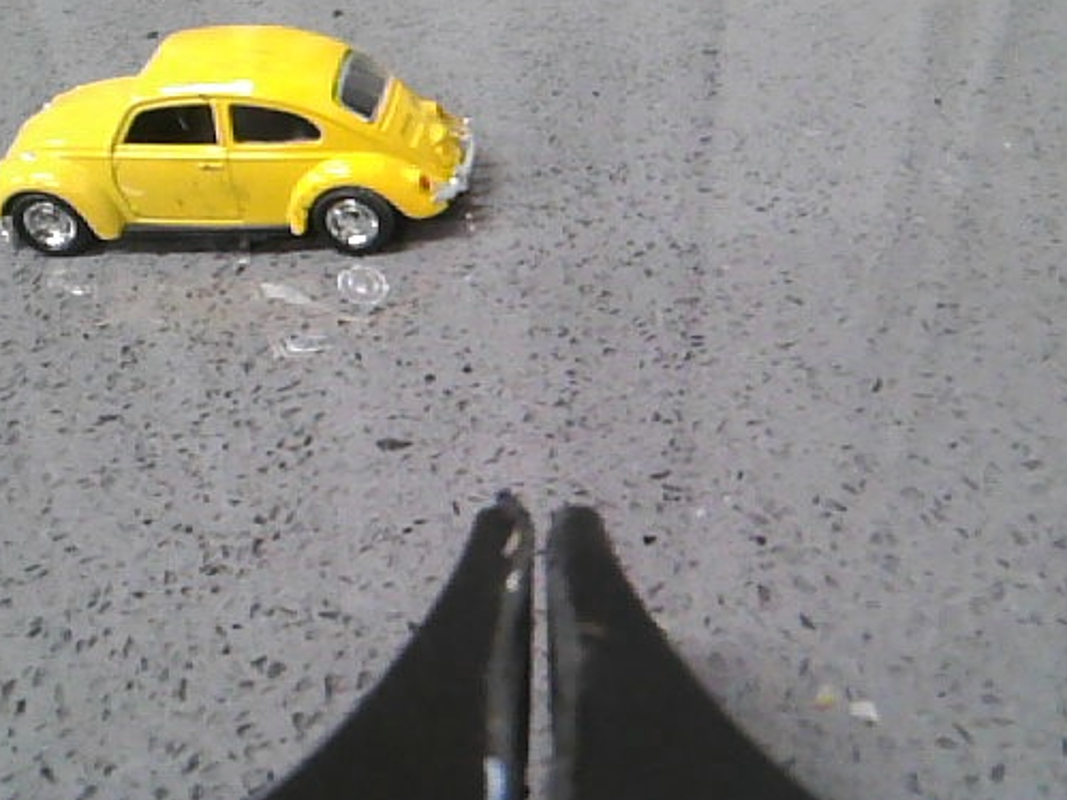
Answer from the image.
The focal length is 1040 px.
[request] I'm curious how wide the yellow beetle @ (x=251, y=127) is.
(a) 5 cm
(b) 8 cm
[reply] (a) 5 cm
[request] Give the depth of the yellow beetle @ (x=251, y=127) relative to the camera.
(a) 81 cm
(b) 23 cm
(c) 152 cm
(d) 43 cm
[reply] (b) 23 cm
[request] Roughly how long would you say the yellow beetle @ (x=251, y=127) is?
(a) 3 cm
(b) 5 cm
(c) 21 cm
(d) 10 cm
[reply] (d) 10 cm
